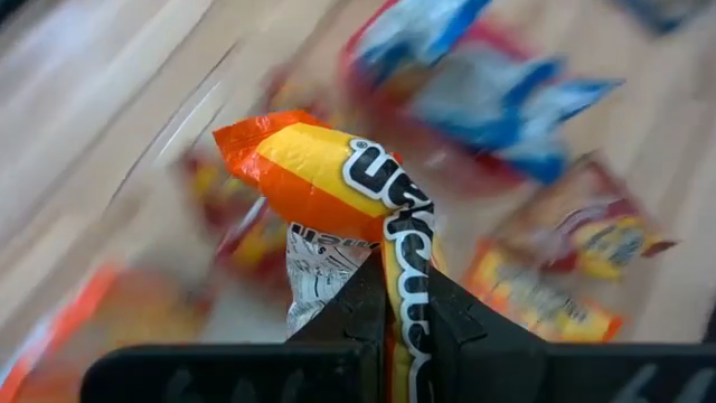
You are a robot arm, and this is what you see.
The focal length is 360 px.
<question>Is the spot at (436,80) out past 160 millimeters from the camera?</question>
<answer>yes</answer>
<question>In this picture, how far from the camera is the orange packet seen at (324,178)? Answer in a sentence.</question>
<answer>Its depth is about 97 millimeters.</answer>
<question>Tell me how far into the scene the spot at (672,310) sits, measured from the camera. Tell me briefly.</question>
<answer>357 millimeters, roughly.</answer>
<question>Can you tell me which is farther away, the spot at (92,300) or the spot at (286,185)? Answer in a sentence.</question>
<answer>The spot at (92,300) is more distant.</answer>
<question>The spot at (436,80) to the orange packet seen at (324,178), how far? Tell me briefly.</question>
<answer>Approximately 225 millimeters.</answer>
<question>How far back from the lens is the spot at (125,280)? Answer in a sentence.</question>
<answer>It's about 308 millimeters away.</answer>
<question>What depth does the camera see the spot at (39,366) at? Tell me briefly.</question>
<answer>289 millimeters or so.</answer>
